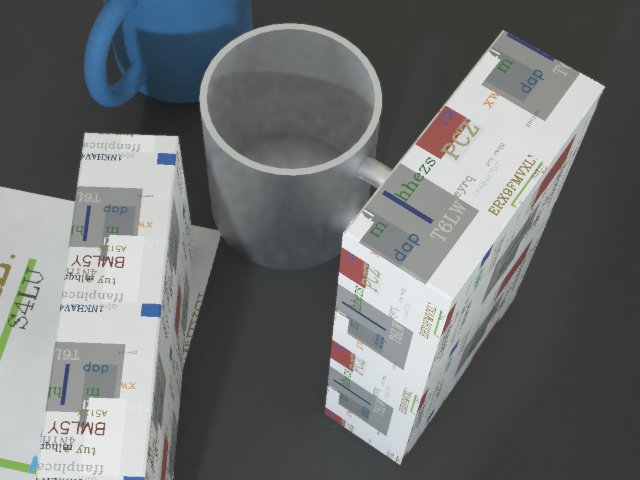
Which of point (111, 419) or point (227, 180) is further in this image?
point (227, 180)

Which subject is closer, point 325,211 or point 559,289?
point 325,211

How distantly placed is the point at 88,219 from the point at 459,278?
0.536 feet

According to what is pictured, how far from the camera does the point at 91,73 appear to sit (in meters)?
0.518

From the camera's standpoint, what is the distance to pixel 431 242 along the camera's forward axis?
14.10 inches

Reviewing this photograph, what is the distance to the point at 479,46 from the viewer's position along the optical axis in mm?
608

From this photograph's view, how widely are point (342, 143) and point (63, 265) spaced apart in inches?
5.70

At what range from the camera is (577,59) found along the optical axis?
0.606m

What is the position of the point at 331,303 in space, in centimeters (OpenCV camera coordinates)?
(0.5, 2.9, 53.8)

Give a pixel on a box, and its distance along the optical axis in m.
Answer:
(450,240), 0.359 m

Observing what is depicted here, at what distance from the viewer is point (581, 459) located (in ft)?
1.664

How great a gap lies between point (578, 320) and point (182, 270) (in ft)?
0.604

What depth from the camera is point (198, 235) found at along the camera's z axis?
55.1 cm

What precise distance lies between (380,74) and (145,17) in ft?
0.432

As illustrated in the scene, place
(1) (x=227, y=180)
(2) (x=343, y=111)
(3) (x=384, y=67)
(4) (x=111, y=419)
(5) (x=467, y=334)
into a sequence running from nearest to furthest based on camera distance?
(4) (x=111, y=419) < (5) (x=467, y=334) < (1) (x=227, y=180) < (2) (x=343, y=111) < (3) (x=384, y=67)

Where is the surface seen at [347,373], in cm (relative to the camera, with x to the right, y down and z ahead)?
(1.1, 5.2, 45.5)

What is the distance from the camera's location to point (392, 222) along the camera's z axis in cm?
36.1

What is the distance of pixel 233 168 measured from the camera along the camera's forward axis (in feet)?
1.569
